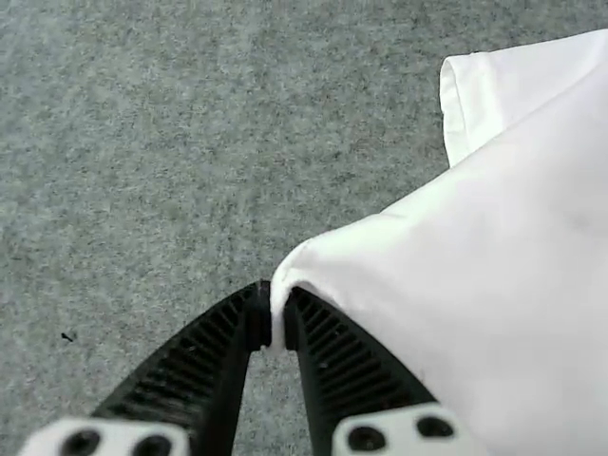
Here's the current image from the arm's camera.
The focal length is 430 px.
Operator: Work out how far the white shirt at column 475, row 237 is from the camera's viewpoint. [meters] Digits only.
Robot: 0.160
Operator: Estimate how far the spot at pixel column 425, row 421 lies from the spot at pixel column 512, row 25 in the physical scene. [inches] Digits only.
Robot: 8.0
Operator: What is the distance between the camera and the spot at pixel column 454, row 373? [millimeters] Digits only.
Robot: 152
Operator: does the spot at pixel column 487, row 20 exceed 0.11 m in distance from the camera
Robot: Yes.
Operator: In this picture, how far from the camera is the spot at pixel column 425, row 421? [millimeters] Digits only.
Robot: 77
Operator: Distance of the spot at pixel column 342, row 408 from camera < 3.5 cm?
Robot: No.
